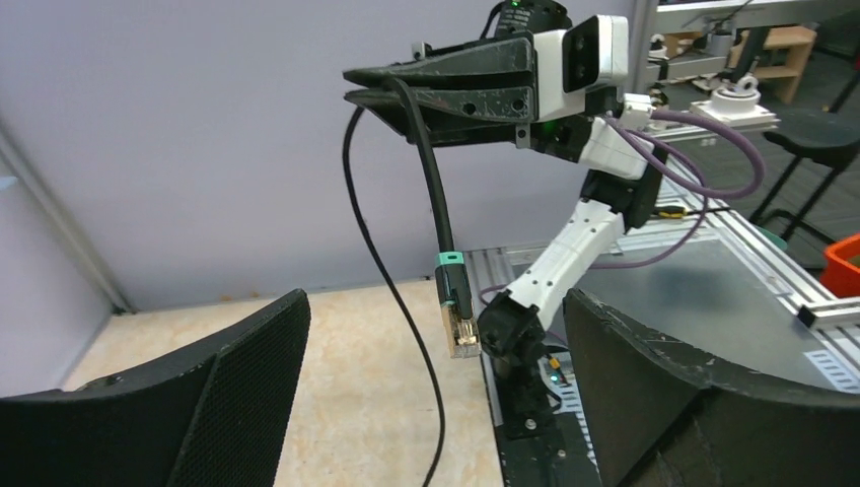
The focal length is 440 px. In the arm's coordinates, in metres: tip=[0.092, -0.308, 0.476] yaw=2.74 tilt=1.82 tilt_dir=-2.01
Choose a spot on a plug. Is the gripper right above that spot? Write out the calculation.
Plug: pixel (452, 278)
Where the gripper would land: below the image
Gap right in the image ≈ 0.004 m
Gap up in the image ≈ 0.028 m
Image right, in the arm's axes = (cos(yaw), sin(yaw)) = (cos(2.74), sin(2.74)) = (-0.920, 0.391)
Image up, in the arm's axes = (-sin(yaw), cos(yaw)) = (-0.391, -0.920)
Move = gap right · image right + gap up · image up = 0.004 · (-0.920, 0.391) + 0.028 · (-0.391, -0.920) = (-0.015, -0.024) m
Goal = tip + move = (0.092, -0.308) + (-0.015, -0.024) = (0.077, -0.332) m
Length of the move = √((-0.015)² + (-0.024)²) = 0.028 m
Lined up (within 0.02 m)? 0.028 ≥ 0.02, so no
